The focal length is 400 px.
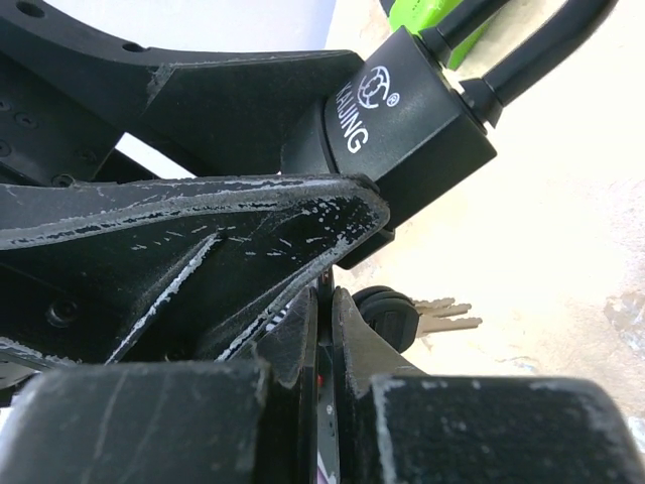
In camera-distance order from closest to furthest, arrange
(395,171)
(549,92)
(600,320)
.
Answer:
(395,171)
(600,320)
(549,92)

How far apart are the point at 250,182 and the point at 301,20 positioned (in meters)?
0.58

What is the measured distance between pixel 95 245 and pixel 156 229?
0.049ft

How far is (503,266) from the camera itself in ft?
0.87

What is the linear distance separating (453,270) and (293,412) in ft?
0.91

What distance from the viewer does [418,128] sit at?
0.260 feet

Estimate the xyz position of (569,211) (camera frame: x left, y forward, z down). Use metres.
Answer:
(-0.137, 0.224, -0.021)

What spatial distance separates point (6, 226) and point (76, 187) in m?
0.01

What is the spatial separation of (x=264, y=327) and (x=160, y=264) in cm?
2.9

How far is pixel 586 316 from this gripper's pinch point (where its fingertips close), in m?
0.15

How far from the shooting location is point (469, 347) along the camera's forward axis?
0.29 metres

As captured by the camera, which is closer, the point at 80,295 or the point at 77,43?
the point at 80,295

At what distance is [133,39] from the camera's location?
51.5cm

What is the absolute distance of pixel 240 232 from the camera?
0.273 ft

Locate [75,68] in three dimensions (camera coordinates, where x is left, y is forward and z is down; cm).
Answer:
(8.3, 12.7, -5.8)

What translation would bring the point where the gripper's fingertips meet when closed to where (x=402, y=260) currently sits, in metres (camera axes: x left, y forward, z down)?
(-0.068, 0.217, -0.006)

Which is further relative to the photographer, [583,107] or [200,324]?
[583,107]

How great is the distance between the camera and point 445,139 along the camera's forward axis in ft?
0.25

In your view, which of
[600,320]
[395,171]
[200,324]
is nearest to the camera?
[395,171]

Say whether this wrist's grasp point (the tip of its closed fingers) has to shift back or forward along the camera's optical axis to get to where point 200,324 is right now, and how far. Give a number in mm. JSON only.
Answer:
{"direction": "back", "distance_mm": 44}

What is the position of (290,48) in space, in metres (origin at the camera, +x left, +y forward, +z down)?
(0.058, 0.576, -0.291)

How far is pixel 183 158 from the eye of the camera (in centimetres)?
14.8

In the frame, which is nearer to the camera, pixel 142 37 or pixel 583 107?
pixel 583 107

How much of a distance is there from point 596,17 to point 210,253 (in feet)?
0.29

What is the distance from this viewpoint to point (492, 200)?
27.7 cm

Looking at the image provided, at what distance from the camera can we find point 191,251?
0.284ft

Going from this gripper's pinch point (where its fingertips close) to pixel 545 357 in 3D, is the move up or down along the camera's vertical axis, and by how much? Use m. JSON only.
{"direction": "down", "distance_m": 0.047}
